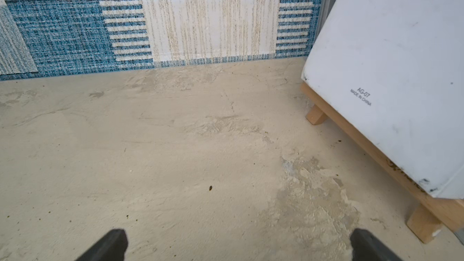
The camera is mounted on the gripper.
How far left or right should I steer the arm to line up with the pale wooden stand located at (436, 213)? [inches]
Right: 6 in.
Determine if the end effector, advanced 1 in along its pointing direction, would still be short of the pale wooden stand.
Yes.
